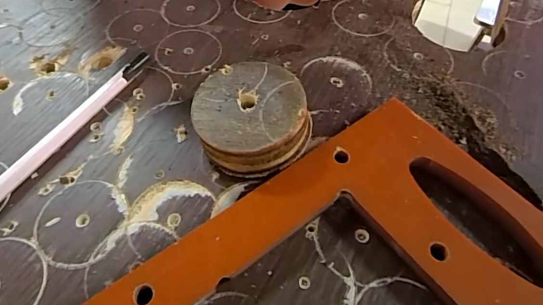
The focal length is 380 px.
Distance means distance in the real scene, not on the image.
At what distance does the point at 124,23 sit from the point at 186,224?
12.9 centimetres

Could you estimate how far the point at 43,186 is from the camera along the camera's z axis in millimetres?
150

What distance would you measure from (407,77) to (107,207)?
15.1 centimetres

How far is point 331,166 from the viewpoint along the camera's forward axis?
15.0 cm

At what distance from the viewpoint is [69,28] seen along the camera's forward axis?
205mm

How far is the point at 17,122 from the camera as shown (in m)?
0.167

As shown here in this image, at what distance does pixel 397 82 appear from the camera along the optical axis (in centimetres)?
19.0

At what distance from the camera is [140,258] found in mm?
137

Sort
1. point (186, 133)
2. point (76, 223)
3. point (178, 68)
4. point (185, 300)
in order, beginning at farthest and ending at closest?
point (178, 68) > point (186, 133) > point (76, 223) > point (185, 300)

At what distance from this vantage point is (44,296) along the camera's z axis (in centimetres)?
12.9

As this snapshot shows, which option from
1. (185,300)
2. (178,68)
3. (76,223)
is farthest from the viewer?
(178,68)

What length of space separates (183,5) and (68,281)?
159mm

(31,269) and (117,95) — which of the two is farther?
(117,95)

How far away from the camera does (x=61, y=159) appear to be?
0.157 m

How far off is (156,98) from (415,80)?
12.7cm

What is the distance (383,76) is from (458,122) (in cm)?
4.1

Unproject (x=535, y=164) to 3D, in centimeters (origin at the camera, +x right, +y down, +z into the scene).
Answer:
(11.0, 0.4, 16.7)

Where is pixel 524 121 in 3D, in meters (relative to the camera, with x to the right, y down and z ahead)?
(0.115, -0.015, 0.180)

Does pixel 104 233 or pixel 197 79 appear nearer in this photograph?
pixel 104 233

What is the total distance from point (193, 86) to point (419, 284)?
12.7cm

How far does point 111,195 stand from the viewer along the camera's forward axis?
0.492 feet

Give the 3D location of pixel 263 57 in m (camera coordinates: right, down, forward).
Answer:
(-0.004, -0.050, 0.195)
